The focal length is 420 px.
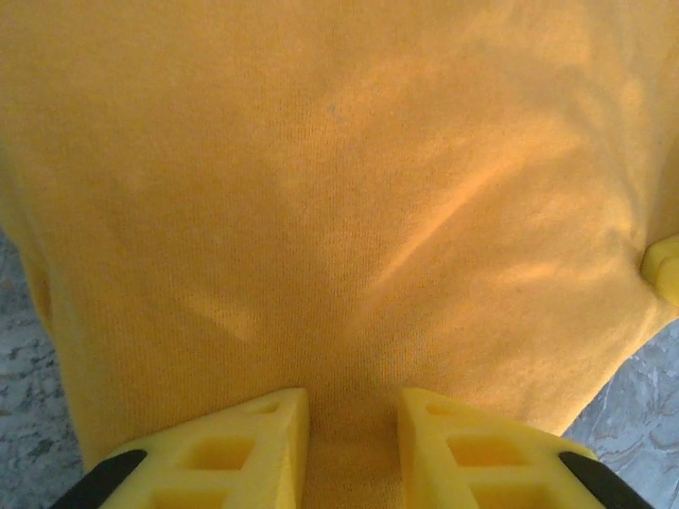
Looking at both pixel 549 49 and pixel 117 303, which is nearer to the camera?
pixel 117 303

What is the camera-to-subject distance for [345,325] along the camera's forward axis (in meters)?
0.089

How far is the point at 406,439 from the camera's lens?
8.1 centimetres

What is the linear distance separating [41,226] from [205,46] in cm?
4.4

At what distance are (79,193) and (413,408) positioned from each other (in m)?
0.071

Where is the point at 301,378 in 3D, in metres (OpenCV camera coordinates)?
(-0.009, 0.025, 0.086)

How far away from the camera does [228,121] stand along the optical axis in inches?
3.20

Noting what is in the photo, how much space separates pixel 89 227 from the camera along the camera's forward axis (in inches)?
2.79

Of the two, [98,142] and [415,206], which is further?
[415,206]

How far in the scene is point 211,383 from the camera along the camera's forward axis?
0.077 meters

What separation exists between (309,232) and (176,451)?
4.5cm

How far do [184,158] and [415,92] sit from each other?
0.189 ft

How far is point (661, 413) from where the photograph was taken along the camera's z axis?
0.206 m

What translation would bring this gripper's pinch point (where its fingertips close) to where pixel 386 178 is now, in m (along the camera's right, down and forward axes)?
(0.008, -0.053, 0.003)

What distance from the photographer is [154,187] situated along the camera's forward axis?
76mm

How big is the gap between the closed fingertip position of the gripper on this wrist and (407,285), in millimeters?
31

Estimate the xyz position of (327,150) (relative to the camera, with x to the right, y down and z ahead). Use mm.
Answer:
(-4, -23, 90)

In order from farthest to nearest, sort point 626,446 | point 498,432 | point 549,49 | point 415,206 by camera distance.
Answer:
1. point 626,446
2. point 549,49
3. point 415,206
4. point 498,432

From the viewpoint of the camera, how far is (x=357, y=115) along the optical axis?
3.69 inches

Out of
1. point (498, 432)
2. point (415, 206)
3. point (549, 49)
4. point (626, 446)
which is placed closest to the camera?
point (498, 432)

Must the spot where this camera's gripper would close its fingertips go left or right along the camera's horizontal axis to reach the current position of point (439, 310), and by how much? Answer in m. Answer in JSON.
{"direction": "right", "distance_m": 0.022}

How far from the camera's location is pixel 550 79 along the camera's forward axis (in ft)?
0.432

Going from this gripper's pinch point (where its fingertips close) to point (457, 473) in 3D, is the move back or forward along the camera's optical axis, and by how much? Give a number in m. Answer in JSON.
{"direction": "back", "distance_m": 0.035}

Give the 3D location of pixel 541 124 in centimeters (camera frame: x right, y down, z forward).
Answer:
(6.0, -4.0, 12.7)

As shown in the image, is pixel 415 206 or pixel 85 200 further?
pixel 415 206
